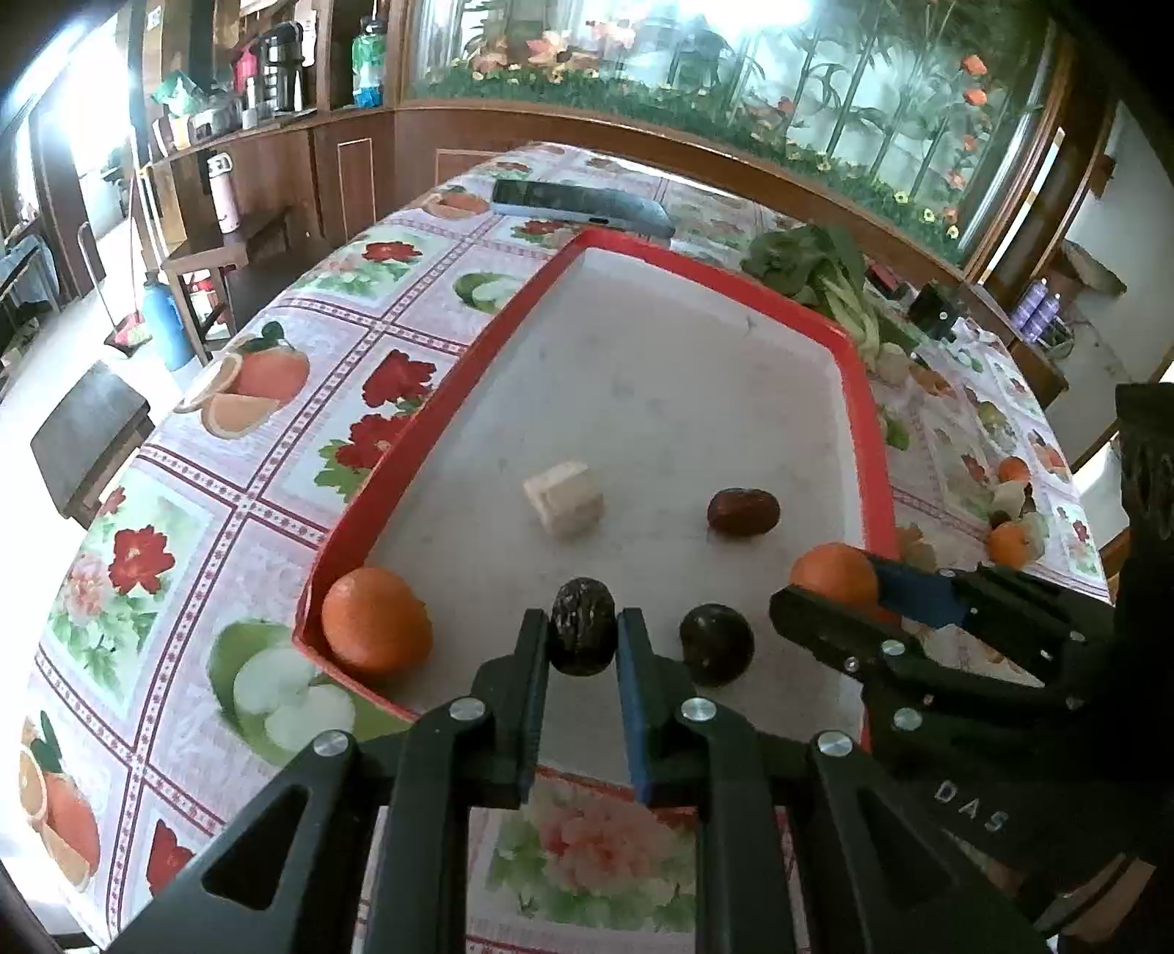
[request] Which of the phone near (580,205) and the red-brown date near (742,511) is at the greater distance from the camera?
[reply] The phone
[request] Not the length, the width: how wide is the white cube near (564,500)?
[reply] 2.4 centimeters
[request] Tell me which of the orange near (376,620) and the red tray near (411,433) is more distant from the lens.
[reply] The red tray
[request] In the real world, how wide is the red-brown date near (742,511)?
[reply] 2.1 centimeters
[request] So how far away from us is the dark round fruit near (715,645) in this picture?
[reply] 13.6 centimeters
